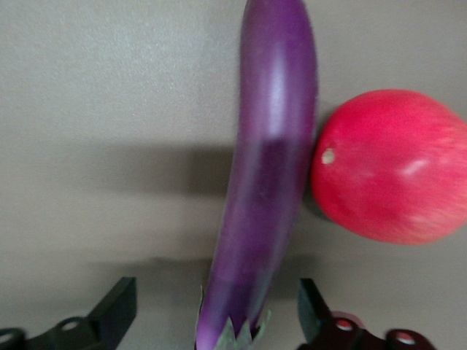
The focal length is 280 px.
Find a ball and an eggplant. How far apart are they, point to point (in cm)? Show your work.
Ball: at (390, 168), depth ~ 11.5 cm
Eggplant: at (269, 168), depth ~ 13.4 cm
Difference in the image plane ~ 4.7 cm
Depth difference = 13.4 - 11.5 = 1.9 cm
Straight-line distance = sqrt(difference in the image plane**2 + depth difference**2) = sqrt(4.7**2 + 1.9**2) = 5.1 cm
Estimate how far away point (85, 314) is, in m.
0.180
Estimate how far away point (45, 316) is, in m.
0.177
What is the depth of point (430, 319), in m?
0.220
